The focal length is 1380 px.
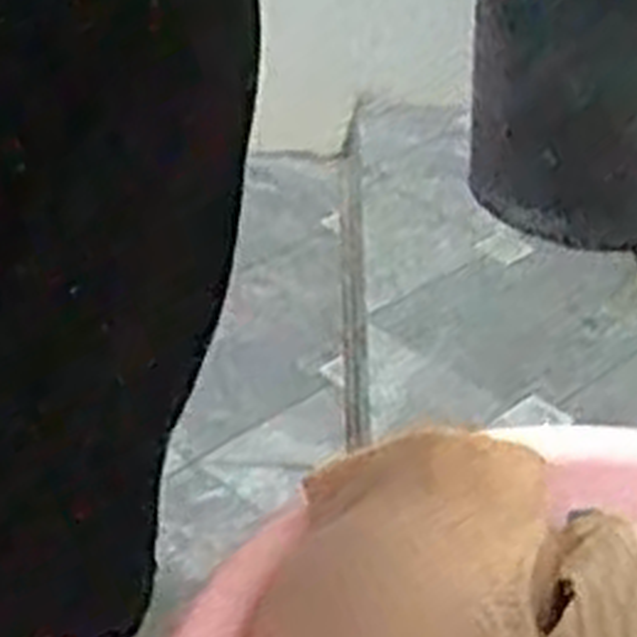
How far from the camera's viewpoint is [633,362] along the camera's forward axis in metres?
0.922

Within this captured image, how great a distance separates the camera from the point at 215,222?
0.399m

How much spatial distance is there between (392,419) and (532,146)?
0.850 ft

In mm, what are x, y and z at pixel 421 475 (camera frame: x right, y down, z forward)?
(37, 57, 498)

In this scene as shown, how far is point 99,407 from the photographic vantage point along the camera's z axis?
1.428ft

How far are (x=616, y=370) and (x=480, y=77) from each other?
250 mm

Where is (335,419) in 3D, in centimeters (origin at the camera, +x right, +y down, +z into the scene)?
(1.1, 6.5, 89.1)

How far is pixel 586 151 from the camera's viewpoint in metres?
1.003

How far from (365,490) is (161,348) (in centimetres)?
12.9

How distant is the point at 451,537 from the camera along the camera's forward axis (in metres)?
0.482

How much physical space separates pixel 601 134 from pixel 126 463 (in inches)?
25.42

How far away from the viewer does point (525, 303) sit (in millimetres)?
926

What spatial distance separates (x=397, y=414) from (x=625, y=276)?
0.209m

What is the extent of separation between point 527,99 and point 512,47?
3.9 cm

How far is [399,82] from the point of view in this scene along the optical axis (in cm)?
108.4

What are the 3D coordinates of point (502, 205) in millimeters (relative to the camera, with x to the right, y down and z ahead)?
(134, -82, 1004)

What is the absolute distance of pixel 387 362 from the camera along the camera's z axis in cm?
90.9

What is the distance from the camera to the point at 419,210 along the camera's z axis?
40.77 inches

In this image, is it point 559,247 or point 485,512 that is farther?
point 559,247
